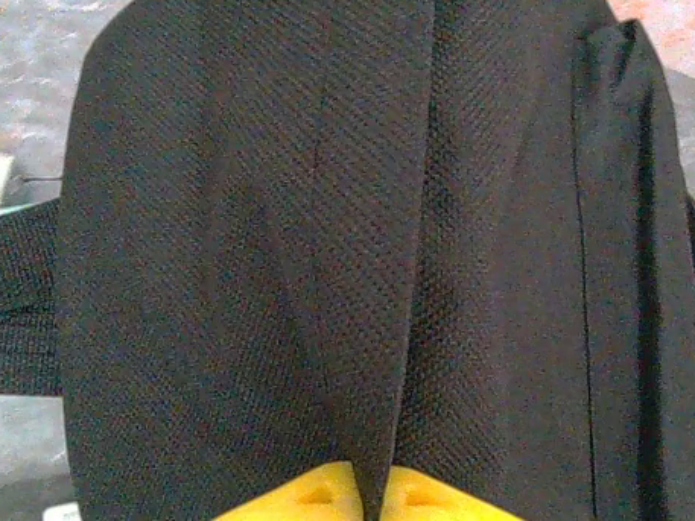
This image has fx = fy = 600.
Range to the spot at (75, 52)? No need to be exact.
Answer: 38 cm
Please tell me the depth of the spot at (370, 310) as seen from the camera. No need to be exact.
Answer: 8 cm
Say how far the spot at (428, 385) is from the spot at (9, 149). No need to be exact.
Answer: 34 cm
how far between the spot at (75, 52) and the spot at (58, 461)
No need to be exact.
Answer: 25 cm
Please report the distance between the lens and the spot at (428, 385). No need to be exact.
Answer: 10 cm
